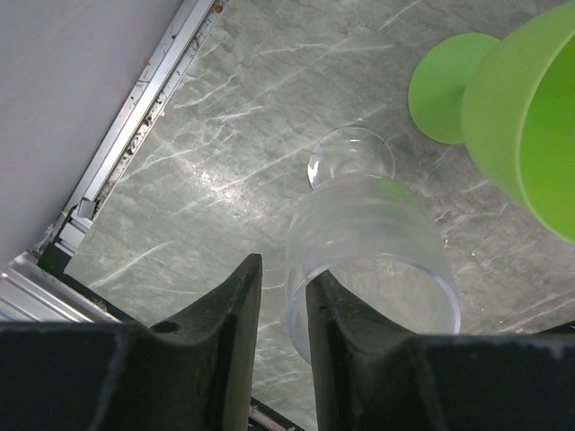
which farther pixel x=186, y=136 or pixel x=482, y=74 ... Pixel x=186, y=136.
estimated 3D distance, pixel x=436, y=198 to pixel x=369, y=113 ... 8.8cm.
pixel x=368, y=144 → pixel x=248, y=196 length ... 10.6cm.
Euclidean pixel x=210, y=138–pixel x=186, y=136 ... 2.0cm.
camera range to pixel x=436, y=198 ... 28.2cm.
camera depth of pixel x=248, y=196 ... 29.8cm.
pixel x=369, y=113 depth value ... 26.2cm.
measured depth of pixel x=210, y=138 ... 28.2cm.
